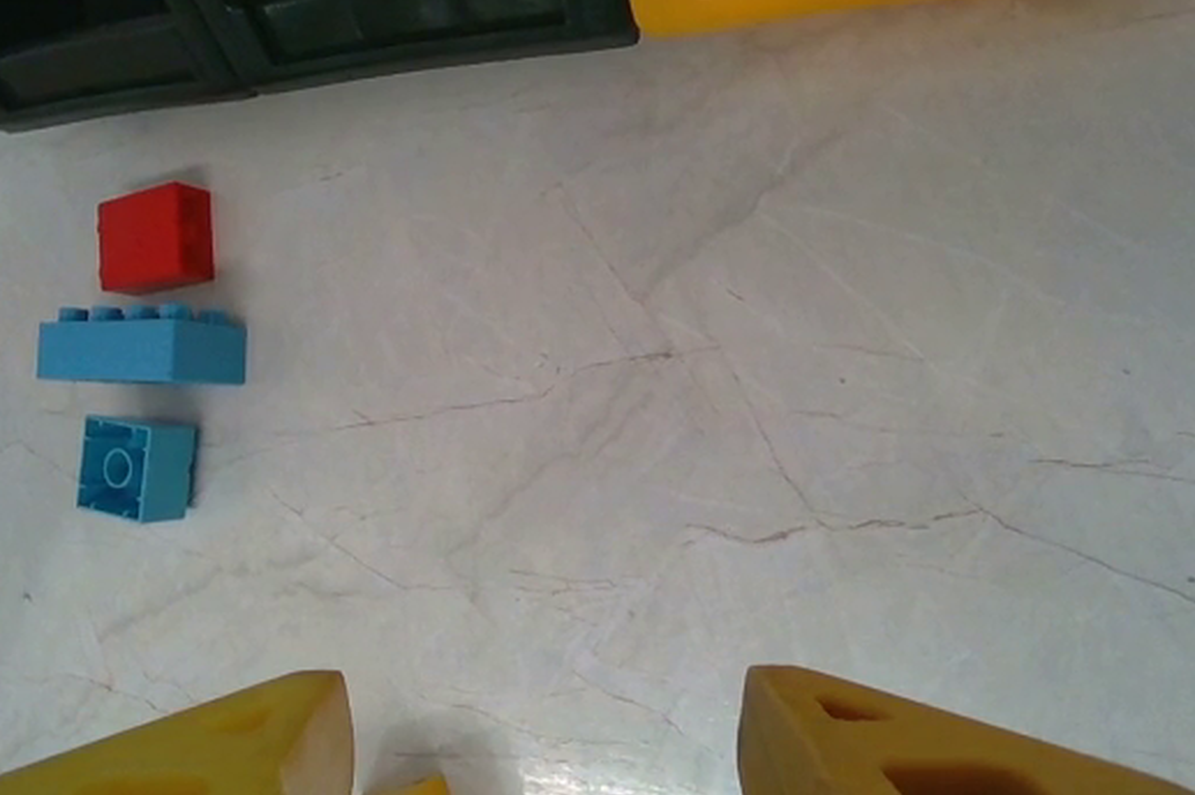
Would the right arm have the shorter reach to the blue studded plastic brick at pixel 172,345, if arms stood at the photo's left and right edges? No.
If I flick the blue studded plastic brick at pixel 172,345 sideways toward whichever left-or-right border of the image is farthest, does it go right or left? Right.
